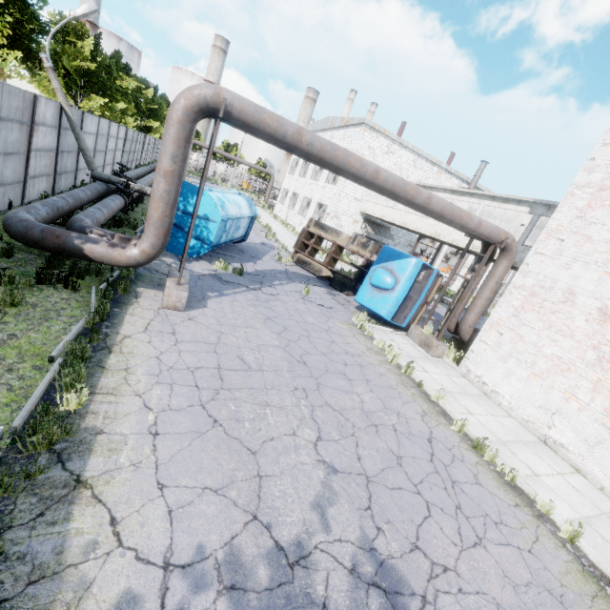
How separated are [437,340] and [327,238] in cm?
807

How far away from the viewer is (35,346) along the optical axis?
5227 mm

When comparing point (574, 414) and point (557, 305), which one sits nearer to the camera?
point (574, 414)

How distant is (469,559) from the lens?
4527 millimetres

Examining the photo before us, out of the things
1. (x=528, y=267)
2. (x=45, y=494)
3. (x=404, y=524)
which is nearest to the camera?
(x=45, y=494)

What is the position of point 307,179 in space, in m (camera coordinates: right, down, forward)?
(0.27, -14.34, 34.91)

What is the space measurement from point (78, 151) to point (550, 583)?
22010 millimetres

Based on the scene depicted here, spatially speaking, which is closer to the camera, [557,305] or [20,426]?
[20,426]

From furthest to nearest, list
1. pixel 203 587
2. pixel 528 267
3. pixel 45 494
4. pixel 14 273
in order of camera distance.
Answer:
pixel 528 267 → pixel 14 273 → pixel 45 494 → pixel 203 587

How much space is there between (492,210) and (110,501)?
78.7ft

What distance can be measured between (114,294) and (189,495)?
19.0ft

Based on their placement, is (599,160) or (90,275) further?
(599,160)

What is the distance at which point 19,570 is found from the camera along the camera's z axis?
2.76m

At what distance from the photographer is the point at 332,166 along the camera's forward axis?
8.05 metres

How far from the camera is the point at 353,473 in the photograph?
17.2ft

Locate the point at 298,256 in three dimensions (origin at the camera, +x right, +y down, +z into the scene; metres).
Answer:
(-0.37, -2.88, 18.27)

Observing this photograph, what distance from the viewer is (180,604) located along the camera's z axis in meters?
2.94

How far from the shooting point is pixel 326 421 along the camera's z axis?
6219mm

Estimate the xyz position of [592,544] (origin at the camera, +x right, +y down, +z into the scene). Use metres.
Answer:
(5.45, 4.54, 5.78)

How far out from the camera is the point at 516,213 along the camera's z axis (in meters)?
18.9

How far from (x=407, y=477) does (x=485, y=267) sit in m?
9.92

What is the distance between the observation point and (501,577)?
14.6 ft

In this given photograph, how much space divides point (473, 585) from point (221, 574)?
3.47 m
